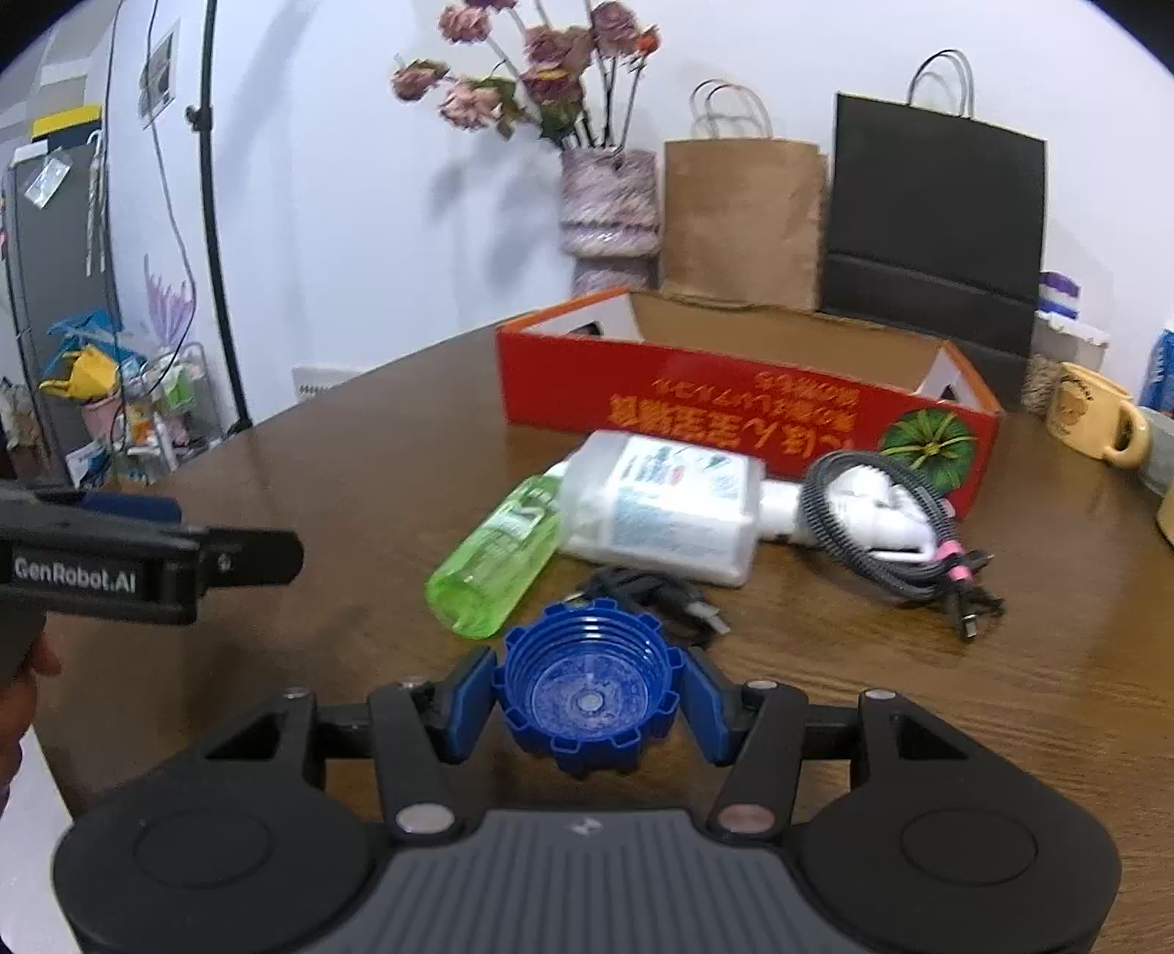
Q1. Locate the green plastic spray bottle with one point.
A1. (499, 561)

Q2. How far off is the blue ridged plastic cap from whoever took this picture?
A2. About 13.7 cm

